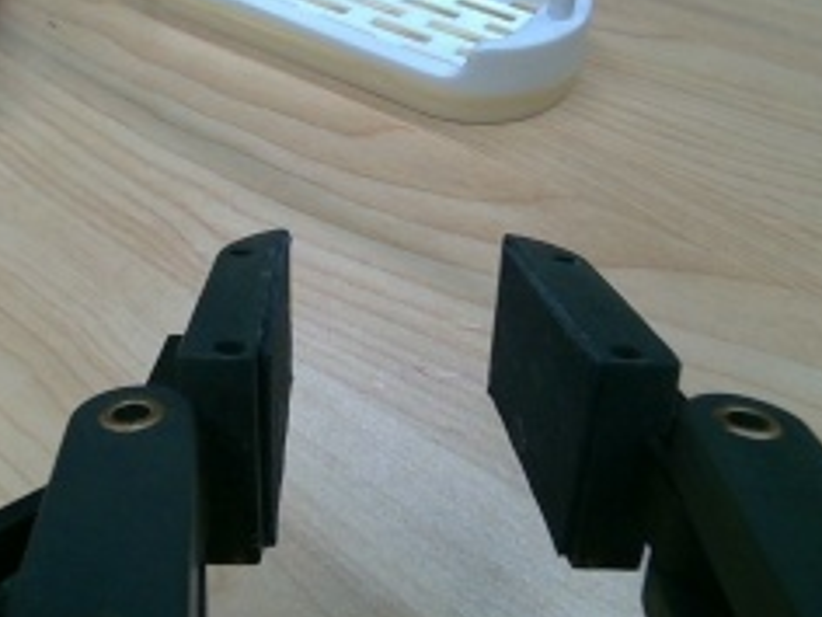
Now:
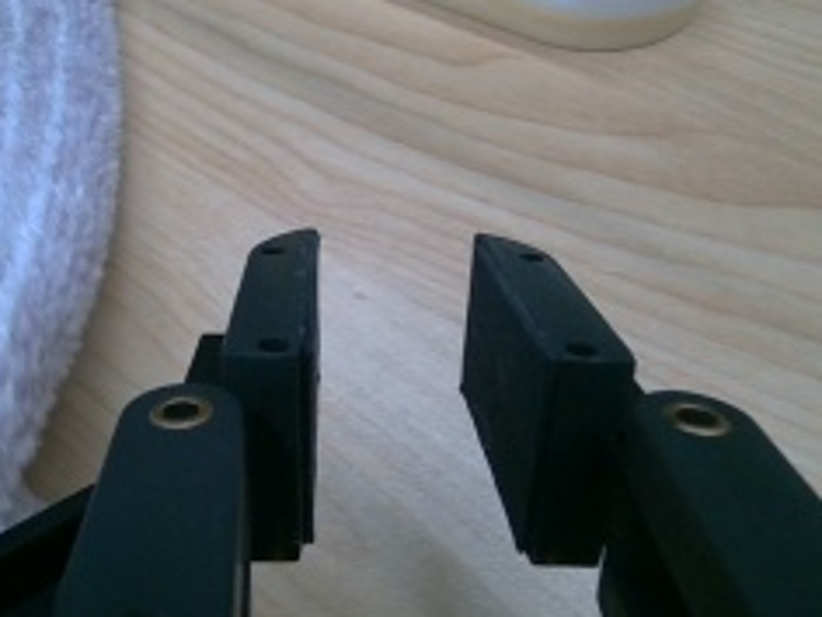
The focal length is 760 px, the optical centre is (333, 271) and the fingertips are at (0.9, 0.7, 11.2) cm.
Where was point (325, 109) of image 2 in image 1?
[227, 176]
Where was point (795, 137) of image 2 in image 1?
[648, 204]
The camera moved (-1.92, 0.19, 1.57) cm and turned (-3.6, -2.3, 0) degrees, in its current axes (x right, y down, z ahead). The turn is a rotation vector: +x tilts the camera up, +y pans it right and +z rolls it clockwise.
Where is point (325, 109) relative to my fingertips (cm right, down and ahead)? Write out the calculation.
Match in image 1: (227, 176)
Lens distortion: small
With the camera's turn undone = (227, 176) rotated by (3.6, 2.3, 0) degrees = (257, 128)
Disparity in x = 257 - 325 = -68 px
Pixels from centre = 257 - 333 = -76 px
Depth = (focal length * move right - pixels from centre * move ahead) / disparity = (760 * (-1.92) - (-76) * 1.57) / (-68) = (-1459.2 - (-119.32)) / (-68) = -1339.88 / (-68) = 19.7 cm
Right of the camera = (x - centre x) * depth / focal length = (325 - 333) * 19.7 / 760 = -0.2 cm
Down from the camera = (y - centre y) * depth / focal length = (109 - 271) * 19.7 / 760 = -4.2 cm
From the fingertips = (right, down, depth) - fingertips = (-0.2, -4.2, 19.7) - (0.9, 0.7, 11.2) = (-1.1, -4.9, 8.5) cm
Between the fingers? no
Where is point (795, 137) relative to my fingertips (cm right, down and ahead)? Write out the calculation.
Match in image 1: (648, 204)
Lens distortion: small
With the camera's turn undone = (648, 204) rotated by (3.6, 2.3, 0) degrees = (687, 154)
Disparity in x = 687 - 795 = -108 px
Pixels from centre = 687 - 333 = 354 px
Depth = (focal length * move right - pixels from centre * move ahead) / disparity = (760 * (-1.92) - 354 * 1.57) / (-108) = (-1459.2 - 555.78) / (-108) = -2014.98 / (-108) = 18.7 cm
Right of the camera = (x - centre x) * depth / focal length = (795 - 333) * 18.7 / 760 = 11.4 cm
Down from the camera = (y - centre y) * depth / focal length = (137 - 271) * 18.7 / 760 = -3.3 cm
From the fingertips = (right, down, depth) - fingertips = (11.4, -3.3, 18.7) - (0.9, 0.7, 11.2) = (10.5, -4.0, 7.5) cm
Between the fingers? no
